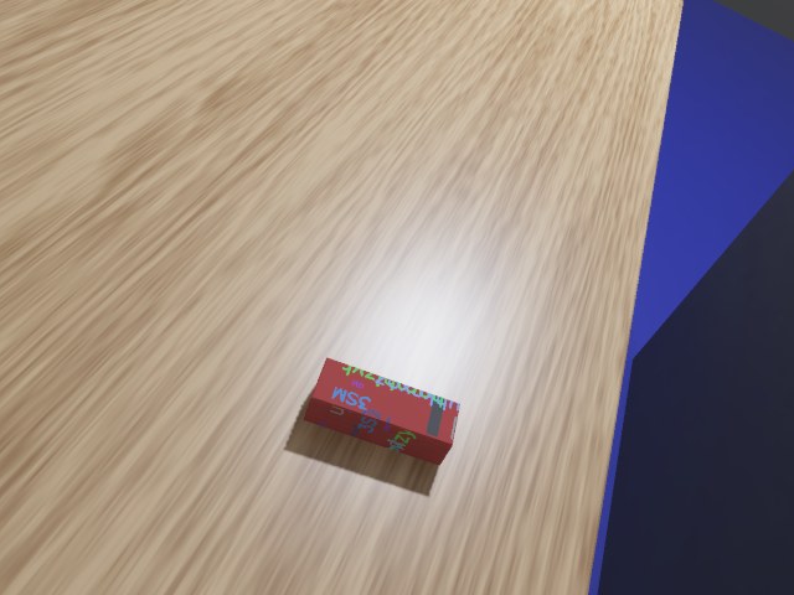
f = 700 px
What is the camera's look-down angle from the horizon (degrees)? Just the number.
45
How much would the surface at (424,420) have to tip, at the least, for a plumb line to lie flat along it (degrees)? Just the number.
90
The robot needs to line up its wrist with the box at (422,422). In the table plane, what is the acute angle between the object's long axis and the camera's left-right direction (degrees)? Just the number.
13
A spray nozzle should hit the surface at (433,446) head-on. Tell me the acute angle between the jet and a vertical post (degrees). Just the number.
89
